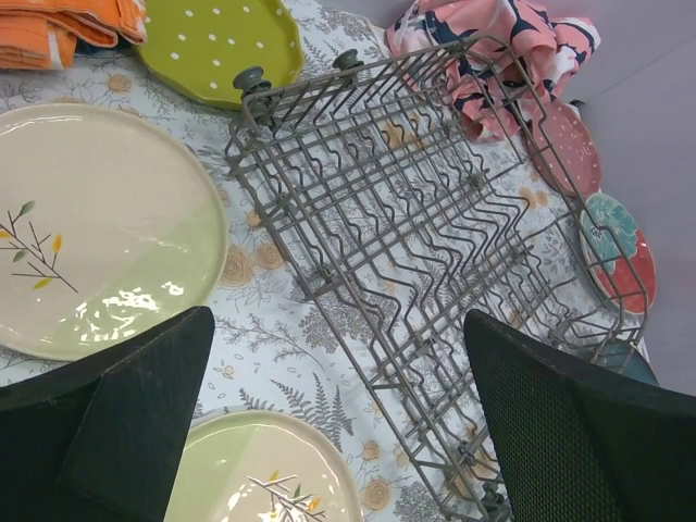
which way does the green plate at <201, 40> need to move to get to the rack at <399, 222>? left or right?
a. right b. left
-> a. right
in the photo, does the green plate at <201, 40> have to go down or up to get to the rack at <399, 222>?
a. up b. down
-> b. down
